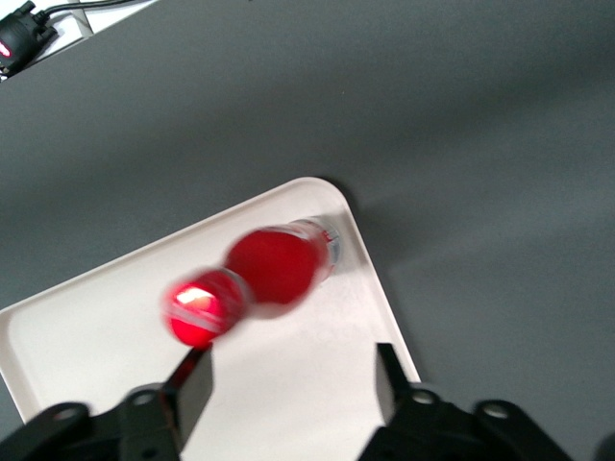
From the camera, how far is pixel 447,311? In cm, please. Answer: Pixel 447,311 sits 30.2 cm from the camera.
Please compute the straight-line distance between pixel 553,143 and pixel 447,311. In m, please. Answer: Pixel 447,311 lies at a distance from pixel 553,143 of about 0.153 m.
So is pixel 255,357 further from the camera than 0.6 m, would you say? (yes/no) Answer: No
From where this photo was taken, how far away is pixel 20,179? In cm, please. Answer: The distance between the lens and pixel 20,179 is 34.1 cm.
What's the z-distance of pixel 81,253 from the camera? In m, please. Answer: From the viewpoint of this photo, pixel 81,253 is 0.340 m away.
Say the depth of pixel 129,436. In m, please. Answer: Pixel 129,436 has a depth from the camera of 0.082 m.
